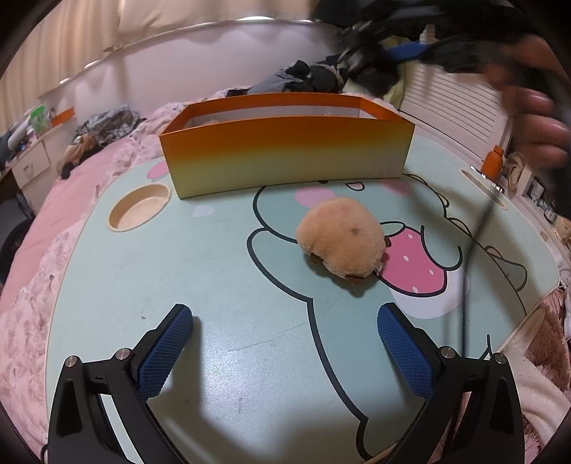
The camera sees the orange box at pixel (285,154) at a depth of 186 millimetres.
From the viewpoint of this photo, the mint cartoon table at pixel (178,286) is 134 millimetres away.
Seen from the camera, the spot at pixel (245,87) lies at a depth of 928 millimetres.
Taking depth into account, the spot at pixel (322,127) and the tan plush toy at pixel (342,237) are 109 millimetres apart.
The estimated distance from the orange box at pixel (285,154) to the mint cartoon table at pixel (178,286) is 140 millimetres.
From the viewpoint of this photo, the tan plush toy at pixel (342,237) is 120 millimetres away.
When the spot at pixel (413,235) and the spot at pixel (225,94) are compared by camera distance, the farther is the spot at pixel (225,94).
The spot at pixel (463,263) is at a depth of 140 millimetres.
